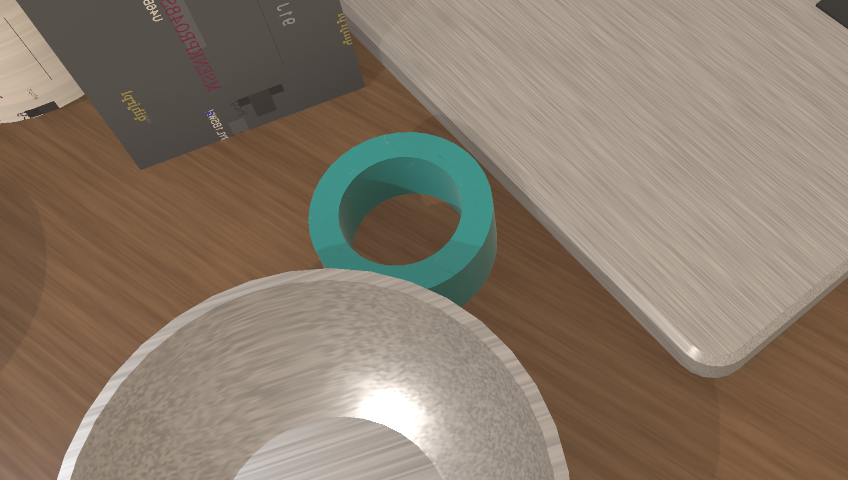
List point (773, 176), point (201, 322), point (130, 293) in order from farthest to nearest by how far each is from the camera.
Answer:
point (130, 293) → point (773, 176) → point (201, 322)

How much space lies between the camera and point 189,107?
26.4 centimetres

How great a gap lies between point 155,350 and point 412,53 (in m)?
0.114

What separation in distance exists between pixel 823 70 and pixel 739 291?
7.1cm

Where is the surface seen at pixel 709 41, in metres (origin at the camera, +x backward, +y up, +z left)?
(-0.261, 0.055, -0.079)

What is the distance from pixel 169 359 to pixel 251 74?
86 mm

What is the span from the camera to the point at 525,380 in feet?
0.654

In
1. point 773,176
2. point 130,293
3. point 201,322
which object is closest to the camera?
point 201,322

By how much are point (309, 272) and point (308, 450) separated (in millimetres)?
45

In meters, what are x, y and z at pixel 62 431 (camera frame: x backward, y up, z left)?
(-0.244, -0.050, 0.094)

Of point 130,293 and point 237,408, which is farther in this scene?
point 130,293

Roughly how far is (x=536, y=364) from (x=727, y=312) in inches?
1.88

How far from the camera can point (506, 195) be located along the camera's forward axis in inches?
10.25

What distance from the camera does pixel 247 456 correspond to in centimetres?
23.0

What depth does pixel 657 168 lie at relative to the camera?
0.244 m

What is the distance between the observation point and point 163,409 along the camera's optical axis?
22.1 cm

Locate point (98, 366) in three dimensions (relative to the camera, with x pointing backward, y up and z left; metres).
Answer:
(-0.252, -0.034, 0.087)

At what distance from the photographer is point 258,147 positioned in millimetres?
279

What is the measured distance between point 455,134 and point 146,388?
4.31 inches

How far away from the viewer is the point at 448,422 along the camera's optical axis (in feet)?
0.728

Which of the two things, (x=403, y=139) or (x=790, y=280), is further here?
(x=403, y=139)

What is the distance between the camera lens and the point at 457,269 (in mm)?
230

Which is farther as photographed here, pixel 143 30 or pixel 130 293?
pixel 130 293
